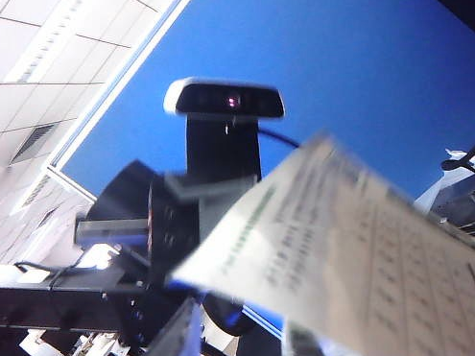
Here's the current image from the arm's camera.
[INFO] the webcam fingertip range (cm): 19.0
